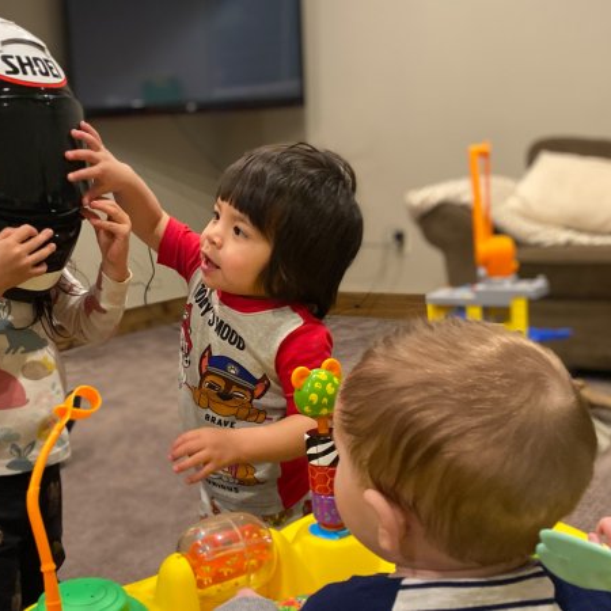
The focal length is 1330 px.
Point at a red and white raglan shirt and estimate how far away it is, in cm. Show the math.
Location: (241, 379)
Edge pixels: (183, 224), (276, 523)
Size in pixels = sqrt((276 - 183)^2 + (523 - 224)^2) = 313 px
Actual size: about 38.3 cm
Distance = focal length * actual size / size in pixels = 1330 * 38.3 / 313 = 162.7 cm
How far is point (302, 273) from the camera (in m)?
1.590
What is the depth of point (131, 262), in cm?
159.9
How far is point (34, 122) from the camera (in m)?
1.469
